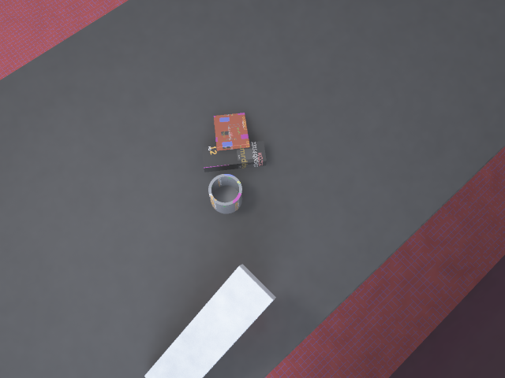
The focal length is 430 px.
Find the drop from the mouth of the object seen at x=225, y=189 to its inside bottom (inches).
1.5 in
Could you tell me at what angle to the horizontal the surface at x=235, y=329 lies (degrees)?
30°
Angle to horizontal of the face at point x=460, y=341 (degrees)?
90°
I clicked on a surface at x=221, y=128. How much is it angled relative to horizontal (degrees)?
18°
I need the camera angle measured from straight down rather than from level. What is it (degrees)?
21°
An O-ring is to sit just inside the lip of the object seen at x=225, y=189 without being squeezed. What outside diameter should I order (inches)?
1.7 in
